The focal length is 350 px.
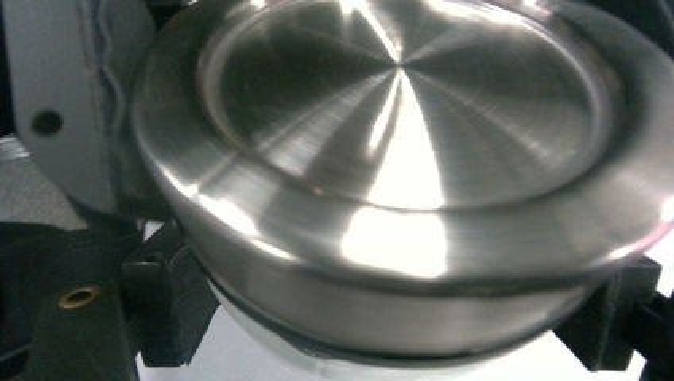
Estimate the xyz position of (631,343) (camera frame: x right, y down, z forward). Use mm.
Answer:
(61, 32, 71)

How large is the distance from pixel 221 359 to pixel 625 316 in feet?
0.537

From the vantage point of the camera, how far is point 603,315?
69mm

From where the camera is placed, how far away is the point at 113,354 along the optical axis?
52 mm

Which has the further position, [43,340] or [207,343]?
[207,343]

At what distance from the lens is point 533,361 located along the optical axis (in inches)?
6.61

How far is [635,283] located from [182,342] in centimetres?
9.2

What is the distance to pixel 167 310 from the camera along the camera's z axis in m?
0.068

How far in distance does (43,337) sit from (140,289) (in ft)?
0.051

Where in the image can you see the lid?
(398, 150)

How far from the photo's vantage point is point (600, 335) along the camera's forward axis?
7.1cm

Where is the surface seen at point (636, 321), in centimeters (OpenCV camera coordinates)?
(6.1, 2.7, 6.9)

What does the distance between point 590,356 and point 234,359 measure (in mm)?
150

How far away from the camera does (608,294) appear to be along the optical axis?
2.66 inches

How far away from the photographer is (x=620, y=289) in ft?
0.220

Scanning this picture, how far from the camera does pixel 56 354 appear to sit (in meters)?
0.051
